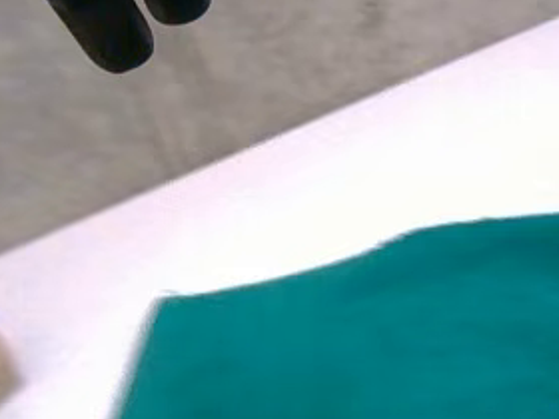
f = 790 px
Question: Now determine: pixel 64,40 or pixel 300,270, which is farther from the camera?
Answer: Pixel 64,40 is deeper.

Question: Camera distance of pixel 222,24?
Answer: The camera is 26.3 inches from pixel 222,24.

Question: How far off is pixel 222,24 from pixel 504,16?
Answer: It's about 11.3 inches.

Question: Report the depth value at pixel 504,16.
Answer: Its depth is about 30.1 inches.

